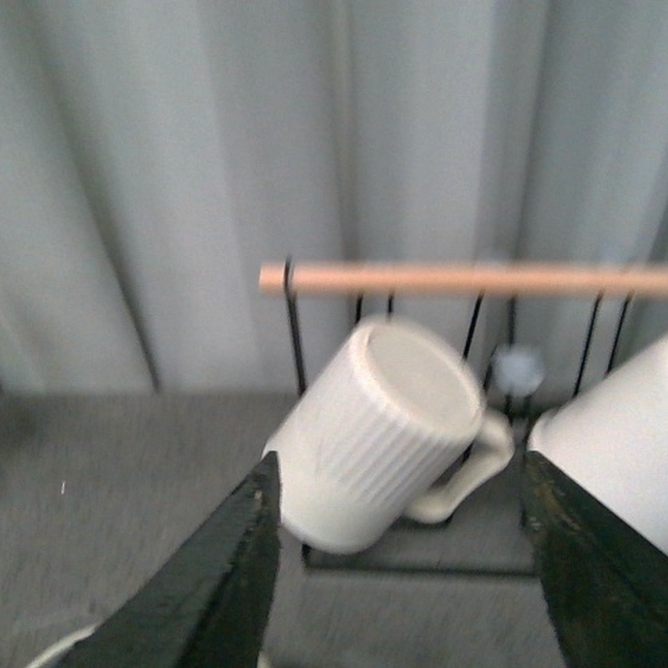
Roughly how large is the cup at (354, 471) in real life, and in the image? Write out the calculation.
Real size: about 12.0 cm
Edge pixels: (294, 533), (464, 362)
Apparent size = sqrt((464 - 294)^2 + (533 - 362)^2) = 241 px
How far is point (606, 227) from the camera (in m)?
0.39
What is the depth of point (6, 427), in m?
0.46
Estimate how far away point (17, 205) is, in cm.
35.9
